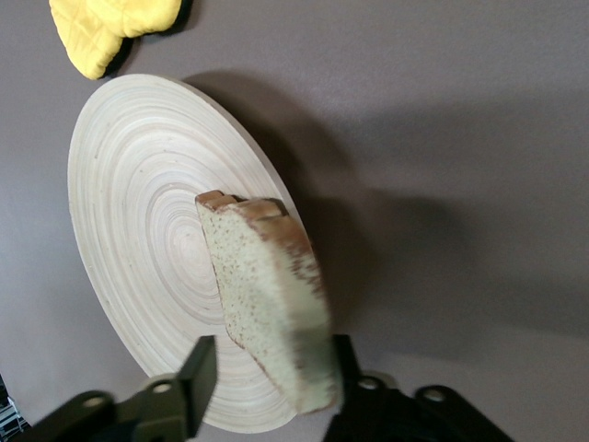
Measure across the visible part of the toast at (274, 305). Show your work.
Real span ≈ 11.2 cm
Edge pixels: (248, 199), (301, 414)
Apparent span = √((301 − 248)² + (414 − 199)²) = 221 px
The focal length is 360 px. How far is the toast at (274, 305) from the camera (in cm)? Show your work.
Distance from the camera = focal length × real span / apparent span = 360 × 11.2 / 221 = 18.2 cm
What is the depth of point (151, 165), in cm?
30.0
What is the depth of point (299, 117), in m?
0.230
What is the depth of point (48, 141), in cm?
44.9
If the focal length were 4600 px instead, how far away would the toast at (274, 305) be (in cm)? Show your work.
Distance from the camera = focal length × real span / apparent span = 4600 × 11.2 / 221 = 233.1 cm
